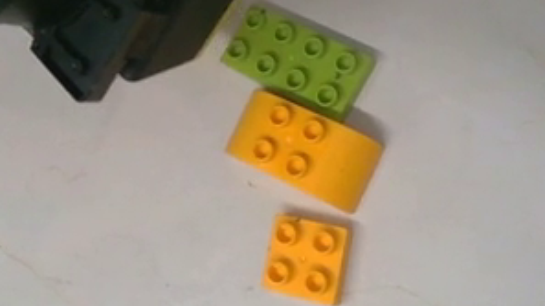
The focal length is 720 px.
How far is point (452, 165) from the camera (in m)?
0.29
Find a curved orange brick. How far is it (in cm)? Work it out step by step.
Location: (305, 149)
Endpoints: (242, 117), (368, 181)
Size in the image = √((368 − 242)² + (181 − 117)²) = 141 px
Actual size ≈ 5.9 cm
Depth = focal length × actual size ÷ size in the image = 720 × 5.9 ÷ 141 = 30.1 cm
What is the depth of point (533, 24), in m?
0.29
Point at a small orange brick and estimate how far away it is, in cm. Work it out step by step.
Location: (307, 257)
Endpoints: (300, 299), (314, 214)
Size in the image = √((314 − 300)² + (299 − 214)²) = 86 px
Actual size ≈ 3.5 cm
Depth = focal length × actual size ÷ size in the image = 720 × 3.5 ÷ 86 = 29.3 cm
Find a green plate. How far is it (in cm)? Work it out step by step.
Location: (298, 57)
Endpoints: (283, 94), (316, 24)
Size in the image = √((316 − 283)² + (94 − 24)²) = 77 px
Actual size ≈ 3.5 cm
Depth = focal length × actual size ÷ size in the image = 720 × 3.5 ÷ 77 = 32.7 cm
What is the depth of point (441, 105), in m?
0.30
